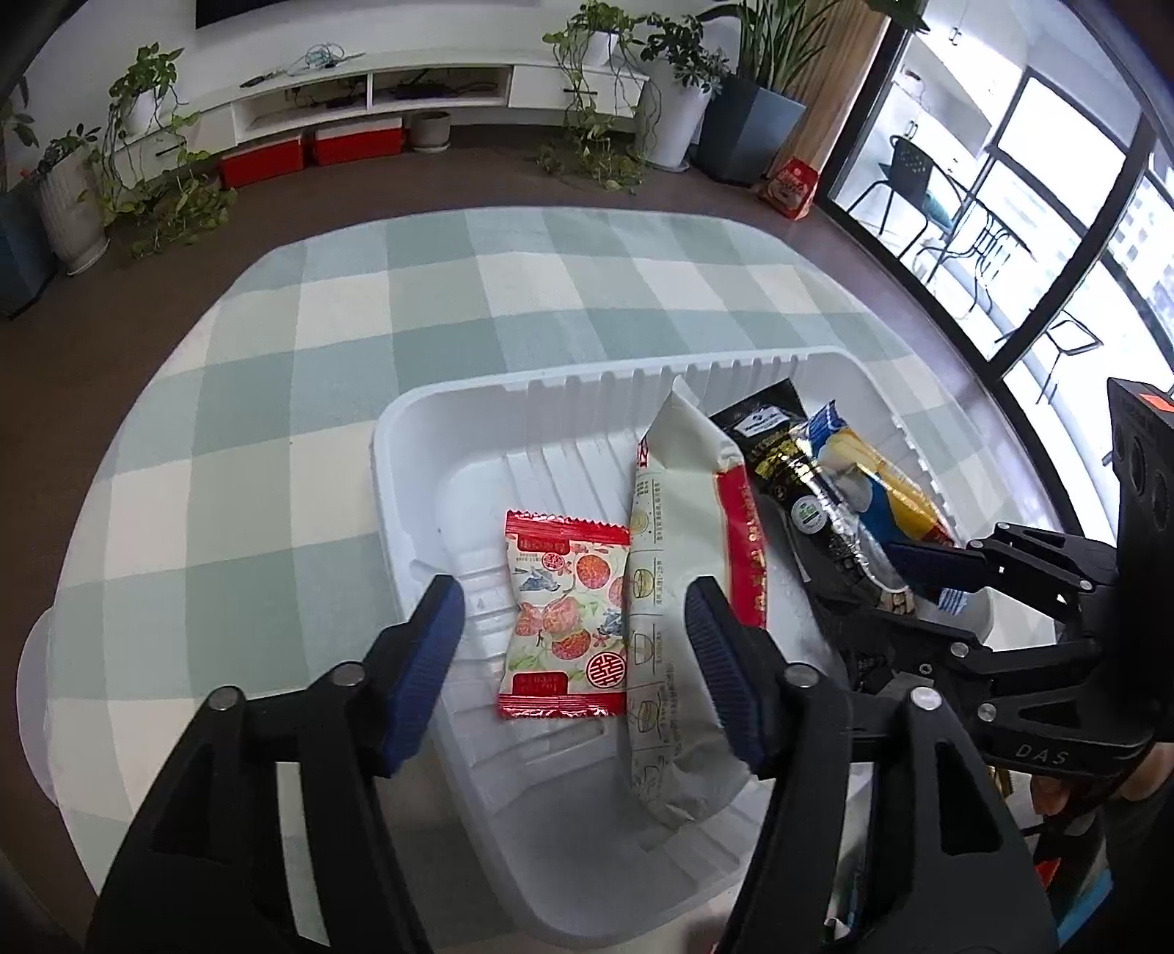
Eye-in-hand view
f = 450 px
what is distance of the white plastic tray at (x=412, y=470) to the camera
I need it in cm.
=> 15.6cm
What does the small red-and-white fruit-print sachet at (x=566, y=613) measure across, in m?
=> 0.037m
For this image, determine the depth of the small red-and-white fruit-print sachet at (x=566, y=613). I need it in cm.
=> 14.7cm
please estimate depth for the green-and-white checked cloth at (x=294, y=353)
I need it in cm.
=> 19.8cm
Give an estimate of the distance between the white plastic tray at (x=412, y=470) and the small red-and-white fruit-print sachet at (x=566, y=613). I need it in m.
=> 0.074m
